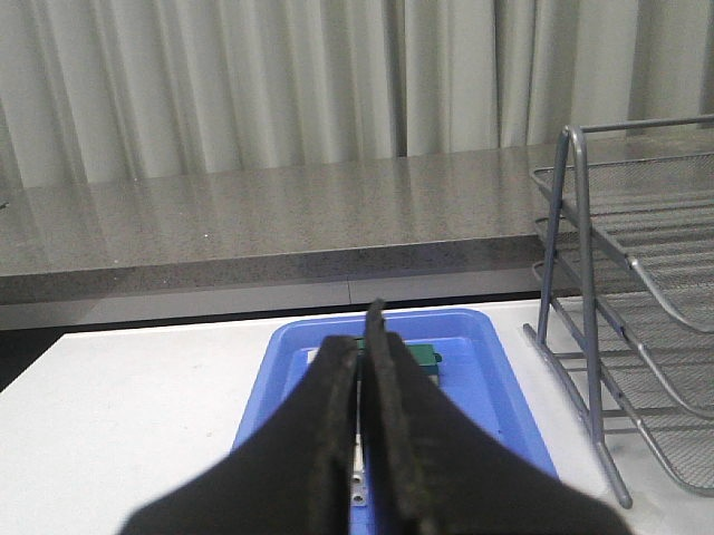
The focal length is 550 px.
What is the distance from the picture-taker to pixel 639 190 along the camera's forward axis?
62.7 cm

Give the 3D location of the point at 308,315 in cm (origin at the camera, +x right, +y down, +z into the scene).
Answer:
(-7.1, 10.5, 78.1)

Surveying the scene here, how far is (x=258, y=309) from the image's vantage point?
77.7 cm

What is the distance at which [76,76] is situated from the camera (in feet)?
4.024

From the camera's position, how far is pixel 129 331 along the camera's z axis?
2.569 ft

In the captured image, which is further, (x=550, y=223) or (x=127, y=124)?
(x=127, y=124)

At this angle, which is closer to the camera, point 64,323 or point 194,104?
point 64,323

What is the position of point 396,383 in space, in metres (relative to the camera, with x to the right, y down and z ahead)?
(0.006, 0.023, 0.091)

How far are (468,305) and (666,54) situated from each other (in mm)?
839

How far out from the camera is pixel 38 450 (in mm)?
553

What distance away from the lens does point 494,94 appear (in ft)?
3.923

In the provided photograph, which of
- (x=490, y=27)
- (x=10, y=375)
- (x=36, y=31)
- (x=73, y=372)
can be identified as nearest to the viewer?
(x=73, y=372)

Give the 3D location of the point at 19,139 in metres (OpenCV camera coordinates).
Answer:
(-0.778, -0.237, 1.268)

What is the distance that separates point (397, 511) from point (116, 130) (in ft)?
4.568

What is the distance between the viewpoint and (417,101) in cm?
120.8

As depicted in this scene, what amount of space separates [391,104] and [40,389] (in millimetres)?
851

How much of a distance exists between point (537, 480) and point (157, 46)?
131.4cm

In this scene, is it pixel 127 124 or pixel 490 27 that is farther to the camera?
pixel 127 124

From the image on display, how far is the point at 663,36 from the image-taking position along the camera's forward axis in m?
1.181

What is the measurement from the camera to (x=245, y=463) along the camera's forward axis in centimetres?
6.8

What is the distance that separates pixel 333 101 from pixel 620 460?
922 millimetres

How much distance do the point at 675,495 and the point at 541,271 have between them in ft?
0.946

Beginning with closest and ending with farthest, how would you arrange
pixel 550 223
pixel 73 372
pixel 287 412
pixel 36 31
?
1. pixel 287 412
2. pixel 550 223
3. pixel 73 372
4. pixel 36 31
